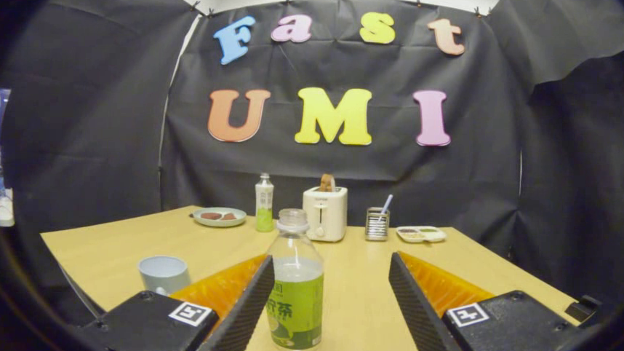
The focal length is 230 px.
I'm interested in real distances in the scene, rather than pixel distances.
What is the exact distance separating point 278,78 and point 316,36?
33.3 centimetres

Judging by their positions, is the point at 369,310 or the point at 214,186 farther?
the point at 214,186

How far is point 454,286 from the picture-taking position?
8.9cm

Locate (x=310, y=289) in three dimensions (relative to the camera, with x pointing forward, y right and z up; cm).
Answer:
(19.9, -0.4, -12.5)

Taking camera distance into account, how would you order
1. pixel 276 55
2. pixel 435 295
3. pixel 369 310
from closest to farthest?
pixel 435 295, pixel 369 310, pixel 276 55

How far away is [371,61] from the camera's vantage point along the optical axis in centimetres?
95.3

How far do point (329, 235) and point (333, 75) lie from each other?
79.8 cm

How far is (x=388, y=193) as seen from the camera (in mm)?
941

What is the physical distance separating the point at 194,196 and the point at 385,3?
5.284 ft

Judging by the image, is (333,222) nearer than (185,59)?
Yes

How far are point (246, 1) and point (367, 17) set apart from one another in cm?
85.9

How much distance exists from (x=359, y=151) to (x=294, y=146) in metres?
0.285

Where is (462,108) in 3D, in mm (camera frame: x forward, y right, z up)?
(842, 660, 338)

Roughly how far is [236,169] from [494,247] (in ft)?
4.147

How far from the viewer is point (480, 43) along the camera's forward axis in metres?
0.767

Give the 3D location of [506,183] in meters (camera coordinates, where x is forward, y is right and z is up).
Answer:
(0.754, 0.835, -0.058)

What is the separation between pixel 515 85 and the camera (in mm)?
695

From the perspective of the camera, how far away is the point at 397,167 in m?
0.932

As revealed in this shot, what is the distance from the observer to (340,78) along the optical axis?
98.5 cm

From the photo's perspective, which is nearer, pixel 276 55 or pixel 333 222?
pixel 333 222

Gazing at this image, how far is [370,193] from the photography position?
0.958 metres

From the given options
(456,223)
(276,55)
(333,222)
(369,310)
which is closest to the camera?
(369,310)

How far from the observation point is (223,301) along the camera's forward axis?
0.091m
